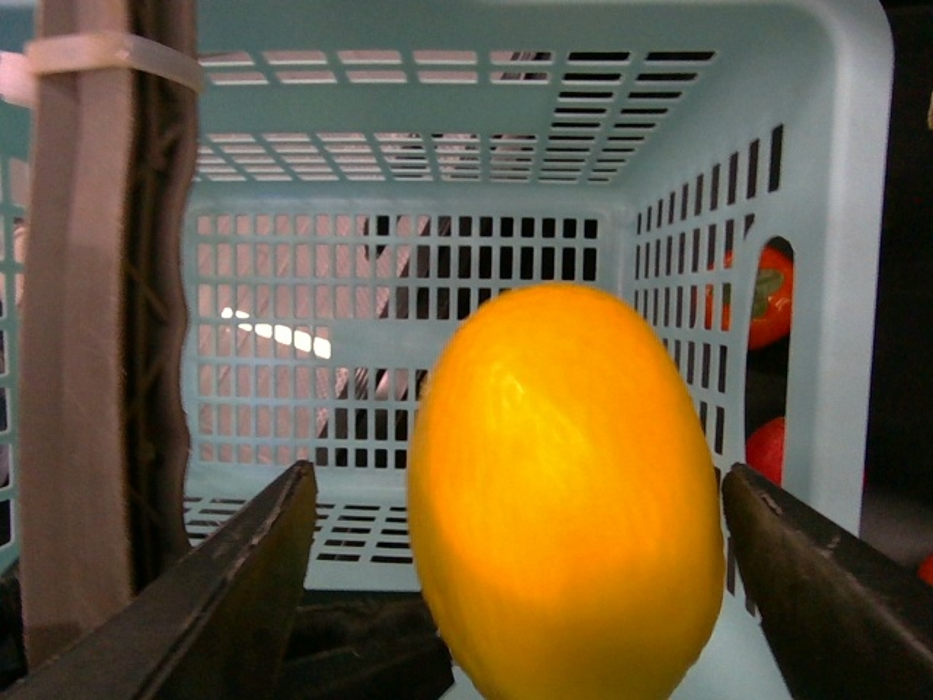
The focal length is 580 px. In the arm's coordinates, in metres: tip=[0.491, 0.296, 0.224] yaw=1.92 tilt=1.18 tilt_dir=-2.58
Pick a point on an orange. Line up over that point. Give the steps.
Orange: at (564, 525)
Spot straight below the gripper: (512, 487)
Error right in the image: about 0.012 m
Error up in the image: about -0.012 m
Image right, in the arm's axes = (cos(yaw), sin(yaw)) = (cos(1.92), sin(1.92)) = (-0.342, 0.940)
Image up, in the arm's axes = (-sin(yaw), cos(yaw)) = (-0.940, -0.342)
Move = error right * image right + error up * image up = 0.012 * (-0.342, 0.940) + (-0.012) * (-0.940, -0.342) = (0.007, 0.015) m
Goal = tip + move = (0.491, 0.296) + (0.007, 0.015) = (0.498, 0.311) m
Distance to move = sqrt(0.007^2 + 0.015^2) = 0.017 m
Lined up before moving (within 0.02 m)? 0.017 < 0.02, so yes
